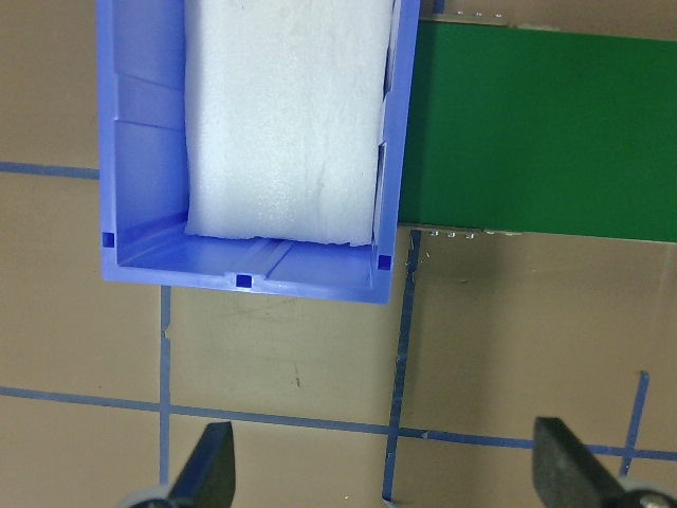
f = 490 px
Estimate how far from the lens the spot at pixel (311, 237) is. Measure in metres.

Approximately 0.436 m.

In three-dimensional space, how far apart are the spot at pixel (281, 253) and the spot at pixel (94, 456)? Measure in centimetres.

Approximately 33.4 cm.

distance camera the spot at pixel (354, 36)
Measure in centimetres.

Approximately 40.0 cm.

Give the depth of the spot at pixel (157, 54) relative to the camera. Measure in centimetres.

Approximately 36.9 cm.

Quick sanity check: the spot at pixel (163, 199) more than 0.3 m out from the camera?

Yes.

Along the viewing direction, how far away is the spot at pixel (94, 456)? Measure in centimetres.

Approximately 53.1 cm.

